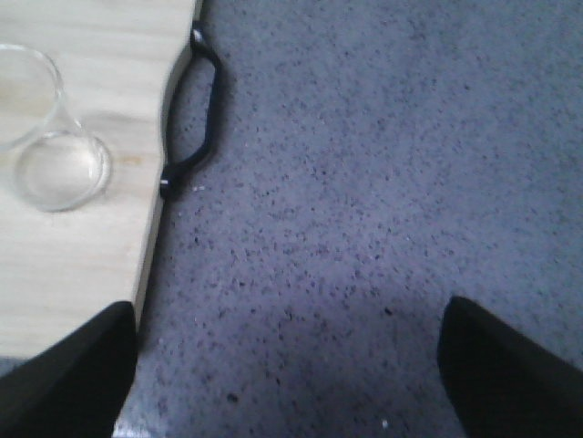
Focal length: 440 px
What distance lies between the black handle at pixel (173,172) and the tips of the gripper? -> Around 12.8 centimeters, I'd say.
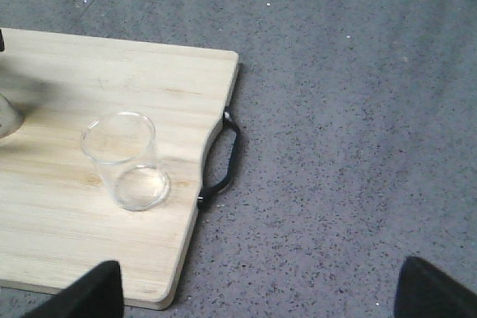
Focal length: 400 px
What distance lies between the black handle at pixel (207,194) and the tips of the gripper? -> Around 20.9 centimeters, I'd say.
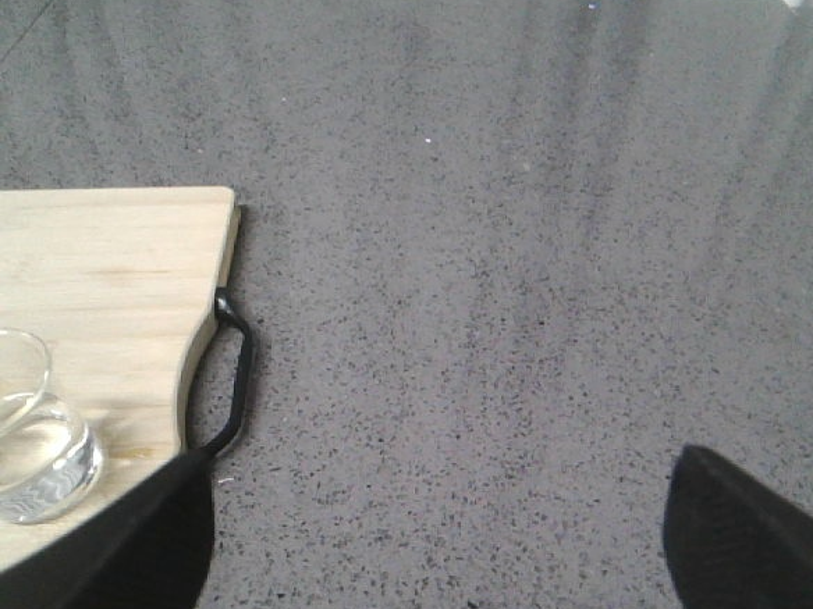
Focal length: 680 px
What distance lies between the black handle at pixel (224,312) and the tips of the gripper? -> Around 25.0 centimeters, I'd say.
